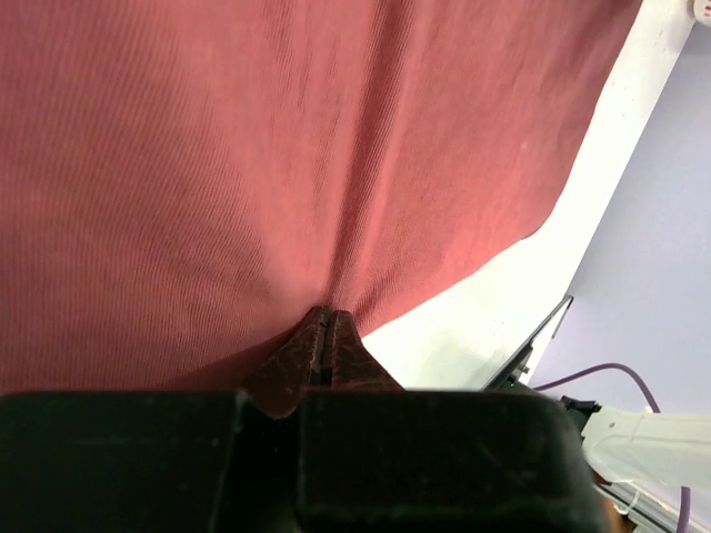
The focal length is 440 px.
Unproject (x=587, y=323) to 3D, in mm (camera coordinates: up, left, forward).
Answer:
(-92, -419, 755)

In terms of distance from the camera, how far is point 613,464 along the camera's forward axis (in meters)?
0.445

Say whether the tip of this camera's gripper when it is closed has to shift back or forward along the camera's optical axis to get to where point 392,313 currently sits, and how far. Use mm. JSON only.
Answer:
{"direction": "forward", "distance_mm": 31}

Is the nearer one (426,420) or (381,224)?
(426,420)

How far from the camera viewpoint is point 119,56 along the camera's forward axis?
0.213 ft

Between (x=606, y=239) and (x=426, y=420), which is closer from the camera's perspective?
(x=426, y=420)

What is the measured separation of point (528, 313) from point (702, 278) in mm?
322

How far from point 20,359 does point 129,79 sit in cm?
5.3

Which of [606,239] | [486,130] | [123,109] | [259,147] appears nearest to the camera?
[123,109]

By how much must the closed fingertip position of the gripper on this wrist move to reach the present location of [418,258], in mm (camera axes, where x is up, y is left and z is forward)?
(22, -34, 25)

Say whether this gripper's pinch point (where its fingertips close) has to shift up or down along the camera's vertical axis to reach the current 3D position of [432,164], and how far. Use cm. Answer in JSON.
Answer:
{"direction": "up", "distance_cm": 5.5}

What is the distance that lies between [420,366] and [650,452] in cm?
27.9

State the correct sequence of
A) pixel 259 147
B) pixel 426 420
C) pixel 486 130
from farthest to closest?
1. pixel 486 130
2. pixel 259 147
3. pixel 426 420

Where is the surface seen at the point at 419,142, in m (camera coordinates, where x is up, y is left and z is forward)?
(0.043, -0.024, 0.146)

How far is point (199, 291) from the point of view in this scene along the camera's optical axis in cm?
9.8

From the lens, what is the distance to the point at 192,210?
87 mm

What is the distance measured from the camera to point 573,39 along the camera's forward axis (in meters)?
0.201

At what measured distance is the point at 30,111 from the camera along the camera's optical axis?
0.063m

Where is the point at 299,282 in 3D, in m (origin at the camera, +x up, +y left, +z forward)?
(-0.003, 0.014, 0.126)

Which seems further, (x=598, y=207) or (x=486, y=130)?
(x=598, y=207)

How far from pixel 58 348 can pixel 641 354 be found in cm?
84.2

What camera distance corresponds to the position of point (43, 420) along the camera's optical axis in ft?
0.108

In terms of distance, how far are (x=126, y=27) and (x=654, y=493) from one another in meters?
0.912

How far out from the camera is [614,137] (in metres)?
0.443

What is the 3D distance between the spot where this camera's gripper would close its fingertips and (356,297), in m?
0.012

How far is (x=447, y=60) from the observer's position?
138 mm
